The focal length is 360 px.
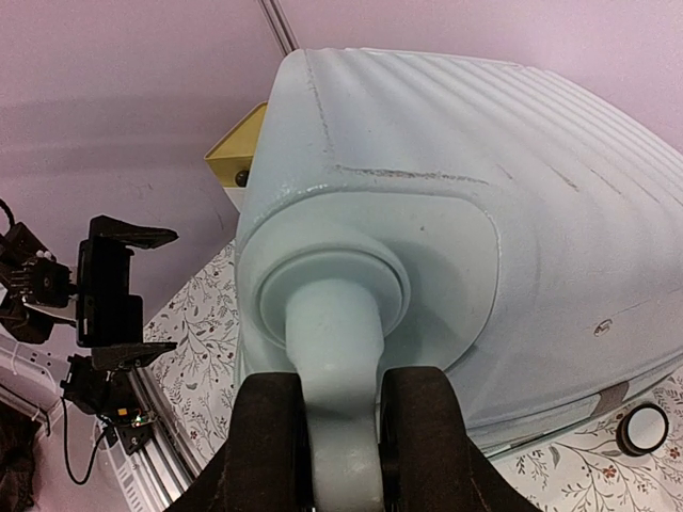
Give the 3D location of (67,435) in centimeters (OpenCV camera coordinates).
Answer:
(-59.7, 39.3, 56.1)

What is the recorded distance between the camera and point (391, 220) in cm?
9.5

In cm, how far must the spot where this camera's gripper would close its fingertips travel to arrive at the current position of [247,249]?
6.1

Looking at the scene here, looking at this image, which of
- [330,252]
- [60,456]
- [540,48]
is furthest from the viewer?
[60,456]

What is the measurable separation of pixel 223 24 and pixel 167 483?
875mm

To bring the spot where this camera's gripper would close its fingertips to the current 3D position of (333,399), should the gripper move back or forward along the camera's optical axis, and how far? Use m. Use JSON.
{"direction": "back", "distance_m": 0.021}

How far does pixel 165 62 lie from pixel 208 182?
0.945ft

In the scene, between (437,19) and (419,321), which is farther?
(437,19)

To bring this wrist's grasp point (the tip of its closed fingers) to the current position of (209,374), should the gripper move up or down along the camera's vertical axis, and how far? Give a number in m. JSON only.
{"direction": "down", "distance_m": 0.152}

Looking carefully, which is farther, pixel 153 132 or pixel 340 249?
pixel 153 132

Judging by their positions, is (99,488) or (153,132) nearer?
(99,488)

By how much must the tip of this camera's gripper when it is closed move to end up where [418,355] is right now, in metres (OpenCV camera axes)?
(0.023, -0.020, 0.018)

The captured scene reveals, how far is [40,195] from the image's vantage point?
516 millimetres

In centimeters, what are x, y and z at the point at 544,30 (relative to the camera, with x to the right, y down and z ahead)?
(27.3, -30.4, 37.6)

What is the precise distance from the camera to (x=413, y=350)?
110mm

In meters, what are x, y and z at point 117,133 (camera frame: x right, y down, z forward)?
(-0.441, -0.235, 0.591)

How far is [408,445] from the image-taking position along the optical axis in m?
0.063

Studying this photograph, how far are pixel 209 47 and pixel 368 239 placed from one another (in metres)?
0.760

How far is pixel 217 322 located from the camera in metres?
0.640

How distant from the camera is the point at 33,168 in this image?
490 millimetres

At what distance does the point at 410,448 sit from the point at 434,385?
0.050 ft

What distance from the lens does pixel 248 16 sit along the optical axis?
2.199ft

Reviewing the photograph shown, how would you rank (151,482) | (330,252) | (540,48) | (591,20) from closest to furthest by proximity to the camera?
(330,252) → (591,20) → (540,48) → (151,482)

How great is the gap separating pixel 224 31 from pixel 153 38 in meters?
0.161

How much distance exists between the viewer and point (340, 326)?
0.080 meters

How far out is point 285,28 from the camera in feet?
2.357

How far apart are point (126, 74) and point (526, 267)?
0.743 metres
